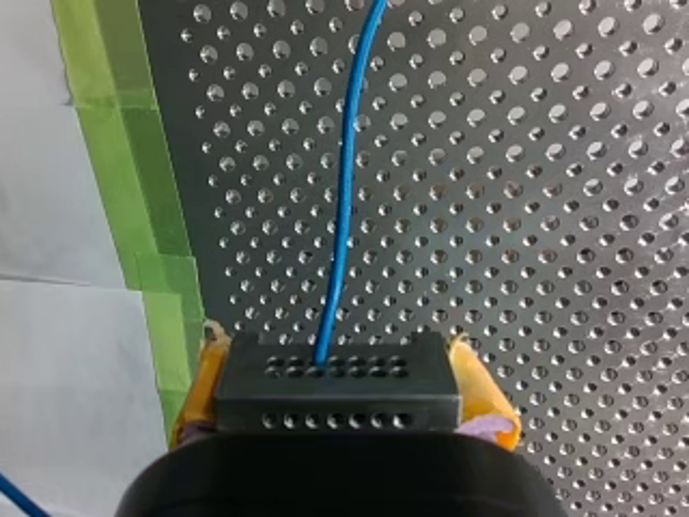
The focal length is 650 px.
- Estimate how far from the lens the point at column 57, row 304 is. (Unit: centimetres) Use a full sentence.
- The camera sees the point at column 57, row 304 at a depth of 44.1 centimeters.
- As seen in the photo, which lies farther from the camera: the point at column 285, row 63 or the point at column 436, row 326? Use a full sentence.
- Ranking the point at column 285, row 63 and the point at column 436, row 326 by depth, the farther comes out as the point at column 436, row 326.
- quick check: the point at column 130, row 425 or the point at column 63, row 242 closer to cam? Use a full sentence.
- Weighing the point at column 130, row 425 against the point at column 63, row 242 for camera distance, the nearer is the point at column 63, row 242.
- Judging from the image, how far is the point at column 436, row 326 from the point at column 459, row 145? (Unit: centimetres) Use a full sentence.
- The 3D distance between the point at column 436, row 326 and the point at column 459, row 145 comes to 11.5 centimeters.
